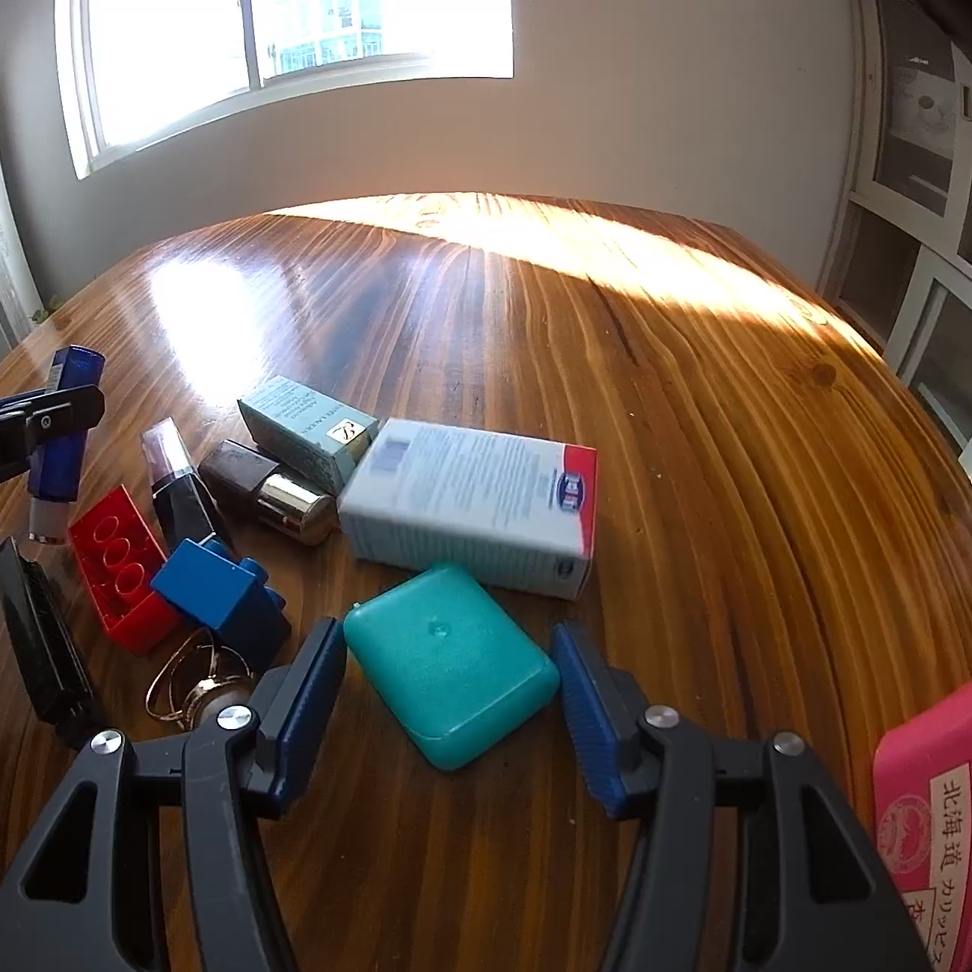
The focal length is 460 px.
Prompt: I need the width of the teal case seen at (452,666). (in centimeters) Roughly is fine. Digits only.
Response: 4

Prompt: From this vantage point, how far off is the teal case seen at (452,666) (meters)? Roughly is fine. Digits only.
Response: 0.11

